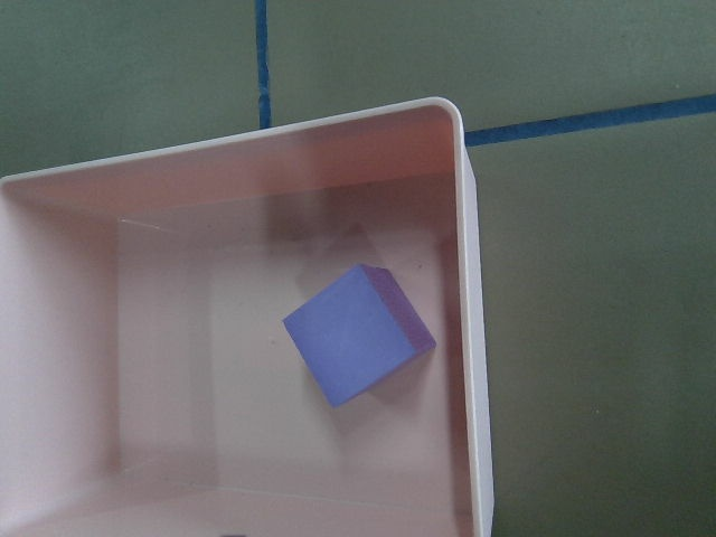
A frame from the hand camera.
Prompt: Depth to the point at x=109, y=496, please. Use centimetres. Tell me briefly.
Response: 39.7 centimeters or so.

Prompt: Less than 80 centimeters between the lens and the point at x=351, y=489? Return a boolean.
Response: true

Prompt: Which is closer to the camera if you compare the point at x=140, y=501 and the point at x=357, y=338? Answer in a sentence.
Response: The closer one is the point at x=357, y=338.

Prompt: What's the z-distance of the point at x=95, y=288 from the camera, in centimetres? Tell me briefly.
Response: Estimated at 42.1 centimeters.

